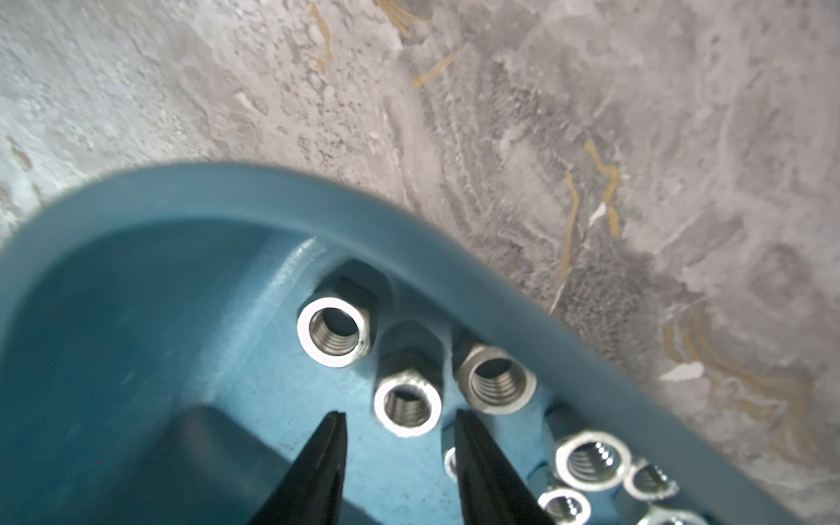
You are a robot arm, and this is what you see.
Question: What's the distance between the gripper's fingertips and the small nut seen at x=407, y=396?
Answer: 10 millimetres.

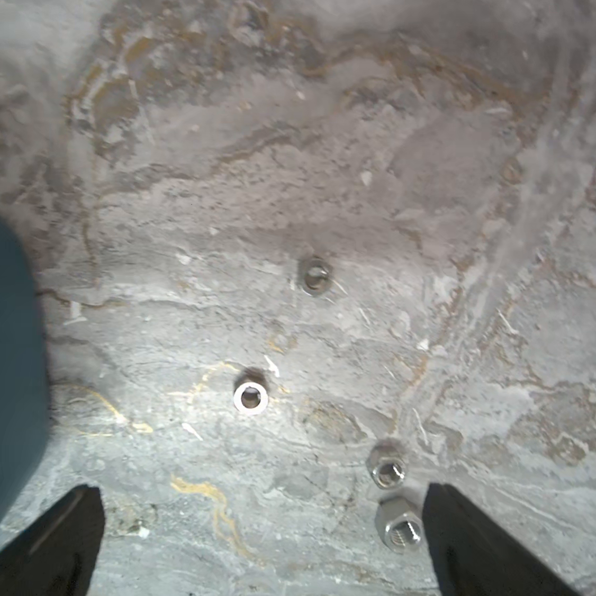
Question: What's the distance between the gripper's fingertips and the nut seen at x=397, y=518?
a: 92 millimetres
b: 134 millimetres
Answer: b

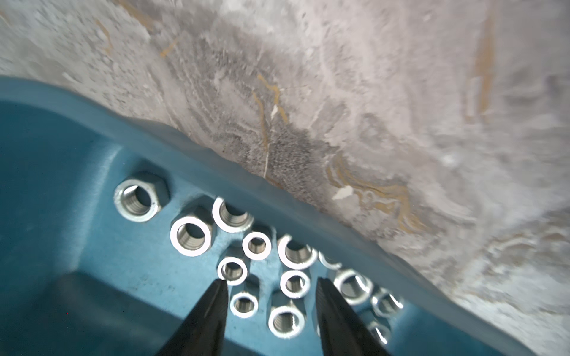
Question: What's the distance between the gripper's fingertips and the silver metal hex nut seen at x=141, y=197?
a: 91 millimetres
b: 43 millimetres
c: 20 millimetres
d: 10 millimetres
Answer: a

